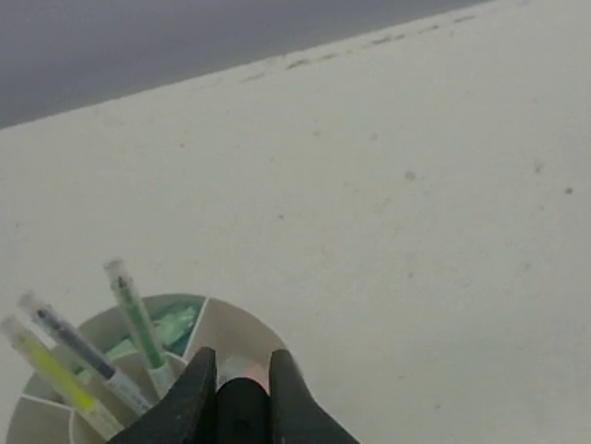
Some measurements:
Could you estimate how far the black highlighter at column 240, row 439 is from the camera (centimetres)? Leave out the unit.
Answer:
11.8
Estimate depth: the white cup at column 36, row 439. In centimetres, please. Leave out the unit.
Answer:
29.4
Need to know the nearer one: point column 369, row 33 or point column 94, row 209.
Answer:
point column 94, row 209
